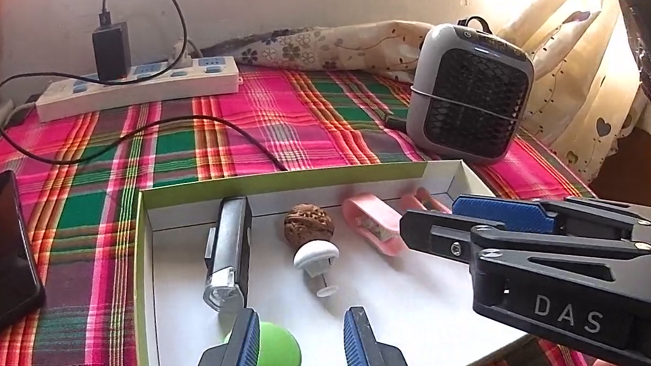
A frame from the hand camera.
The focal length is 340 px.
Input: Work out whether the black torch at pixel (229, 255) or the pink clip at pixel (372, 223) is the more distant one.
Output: I'd go with the pink clip.
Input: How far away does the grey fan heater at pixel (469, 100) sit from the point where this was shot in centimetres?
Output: Maybe 27.2 centimetres.
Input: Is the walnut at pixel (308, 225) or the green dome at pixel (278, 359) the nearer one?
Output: Looks like the green dome.
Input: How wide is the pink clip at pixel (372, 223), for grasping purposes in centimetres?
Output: That'd be about 2.7 centimetres.
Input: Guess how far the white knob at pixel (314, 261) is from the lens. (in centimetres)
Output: The depth is 18.6 centimetres.
